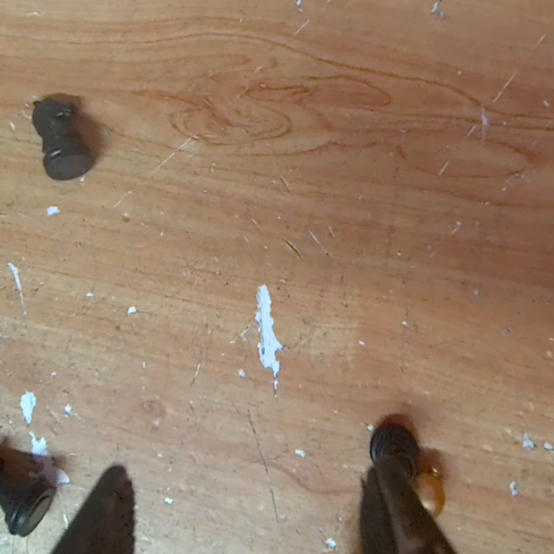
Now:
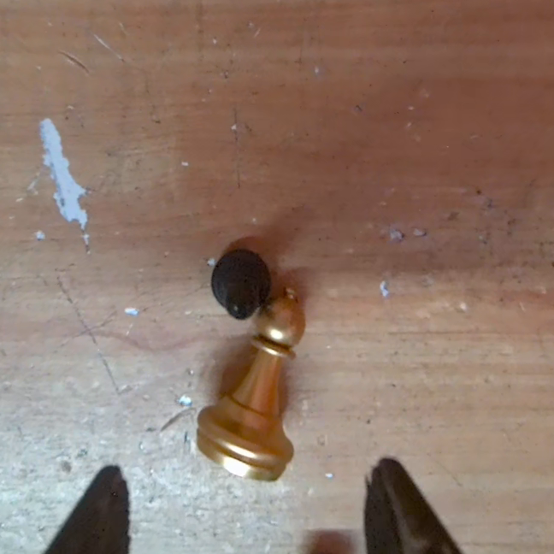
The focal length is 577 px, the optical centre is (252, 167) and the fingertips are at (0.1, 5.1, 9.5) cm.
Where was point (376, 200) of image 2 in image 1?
[514, 409]
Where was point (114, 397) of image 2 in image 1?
[273, 523]
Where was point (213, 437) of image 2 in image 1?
out of view
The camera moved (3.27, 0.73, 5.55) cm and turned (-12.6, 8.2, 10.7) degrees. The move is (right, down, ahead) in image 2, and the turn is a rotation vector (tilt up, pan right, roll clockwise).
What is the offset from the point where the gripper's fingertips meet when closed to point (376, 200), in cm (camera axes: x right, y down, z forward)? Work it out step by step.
Same point in image 1: (514, 409)
Lens distortion: small
Without the rotation = (514, 409) rotated by (12.6, -8.2, -10.7) degrees = (433, 223)
Parallax in x = 433 - 376 = 57 px
Pixels from centre = 433 - 252 = 181 px
Depth = (focal length * move right - pixels from centre * move ahead) / parallax = (577 * 3.27 - 181 * 5.55) / 57 = (1886.79 - 1004.55) / 57 = 882.24 / 57 = 15.5 cm
Right of the camera = (x - centre x) * depth / focal length = (376 - 252) * 15.5 / 577 = 3.3 cm
Down from the camera = (y - centre y) * depth / focal length = (200 - 167) * 15.5 / 577 = 0.9 cm
Offset = (right, down, depth) - fingertips = (3.3, 0.9, 15.5) - (0.1, 5.1, 9.5) = (3.2, -4.2, 6.0) cm
Between the fingers? no
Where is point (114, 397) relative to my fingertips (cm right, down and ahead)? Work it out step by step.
Same point in image 1: (273, 523)
Lens distortion: small
Without the rotation = (273, 523) rotated by (12.6, -8.2, -10.7) degrees = (241, 365)
Parallax in x = 241 - 114 = 127 px
Pixels from centre = 241 - 252 = -11 px
Depth = (focal length * move right - pixels from centre * move ahead) / parallax = (577 * 3.27 - (-11) * 5.55) / 127 = (1886.79 - (-61.05)) / 127 = 1947.84 / 127 = 15.3 cm
Right of the camera ~ -3.7 cm
Down from the camera ~ 5.8 cm
Offset = (right, down, depth) - fingertips = (-3.7, 5.8, 15.3) - (0.1, 5.1, 9.5) = (-3.8, 0.7, 5.8) cm
Between the fingers? no
